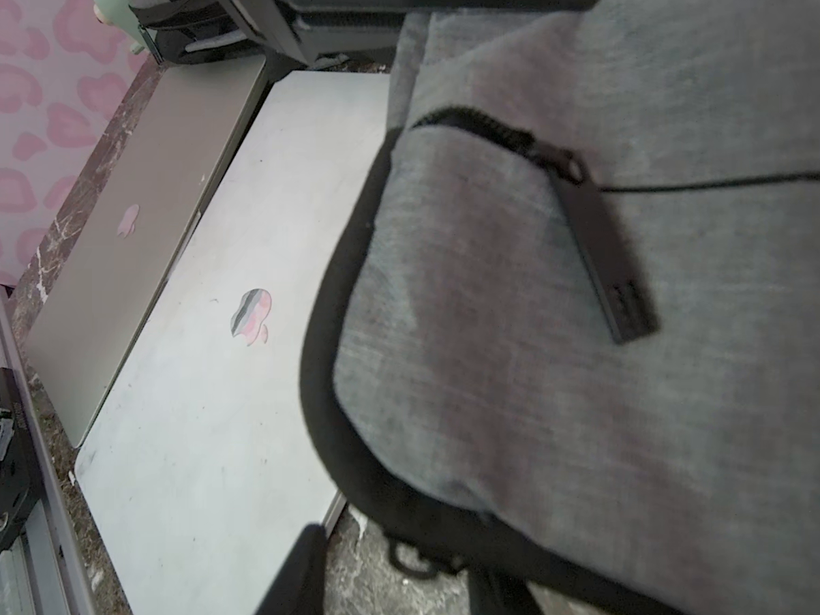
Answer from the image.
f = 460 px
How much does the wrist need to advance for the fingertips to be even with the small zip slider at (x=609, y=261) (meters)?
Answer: 0.019
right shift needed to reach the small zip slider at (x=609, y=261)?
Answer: yes
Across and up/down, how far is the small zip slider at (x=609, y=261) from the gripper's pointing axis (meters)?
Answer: right by 0.041, up by 0.053
